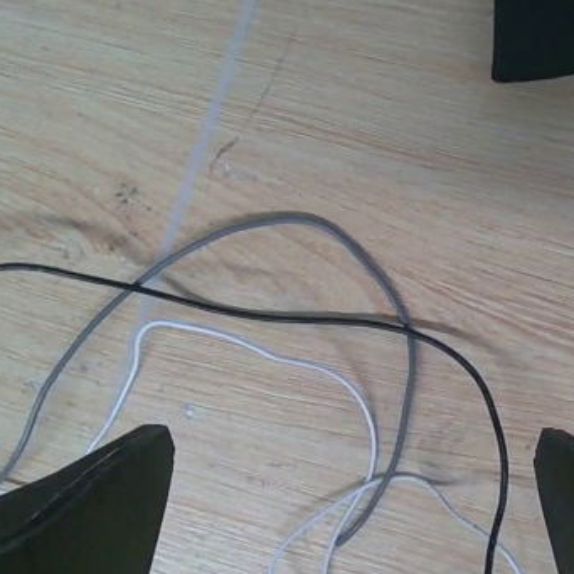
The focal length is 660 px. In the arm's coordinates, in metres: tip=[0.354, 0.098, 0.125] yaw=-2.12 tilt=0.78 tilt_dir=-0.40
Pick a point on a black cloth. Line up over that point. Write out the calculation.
Black cloth: pixel (573, 14)
Spot straight below the gripper: (402, 380)
Error right in the picture ≈ 0.059 m
Error up in the picture ≈ 0.123 m
Picture right, in the arm's axes = (cos(yaw), sin(yaw)) = (cos(-2.12), sin(-2.12)) = (-0.522, -0.853)
Picture up, in the arm's axes = (-sin(yaw), cos(yaw)) = (0.853, -0.522)
Move = error right · picture right + error up · picture up = 0.059 · (-0.522, -0.853) + 0.123 · (0.853, -0.522) = (0.074, -0.115) m
Target = tip + move = (0.354, 0.098) + (0.074, -0.115) = (0.428, -0.017) m
Distance to move = √(0.074² + (-0.115)²) = 0.137 m
Lined up to begin with (within 0.02 m)? 0.137 ≥ 0.02, so no
